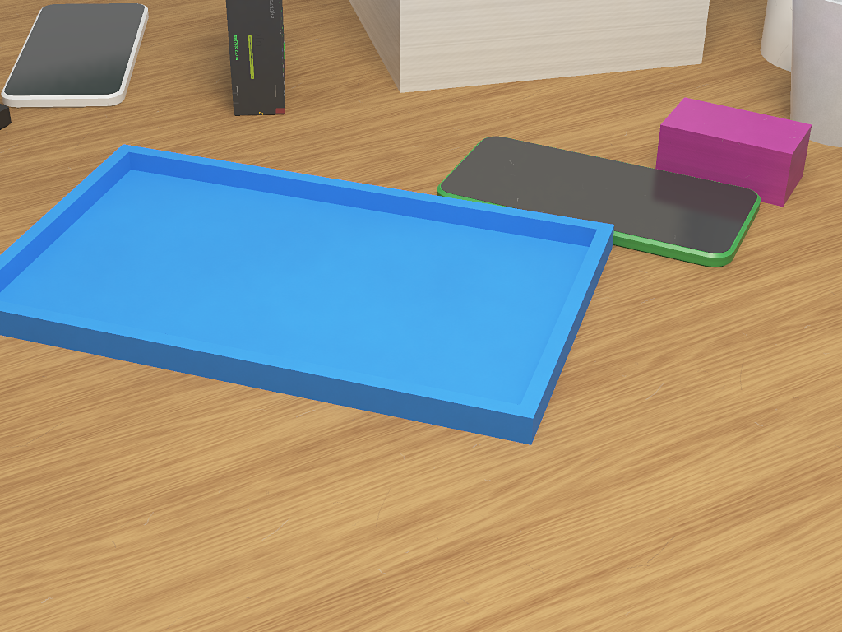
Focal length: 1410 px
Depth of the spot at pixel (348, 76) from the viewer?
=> Maybe 35.1 inches.
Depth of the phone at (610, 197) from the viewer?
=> Maybe 29.3 inches.
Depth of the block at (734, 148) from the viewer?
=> Maybe 29.6 inches.
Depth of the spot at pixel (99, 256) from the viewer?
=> Maybe 27.6 inches.
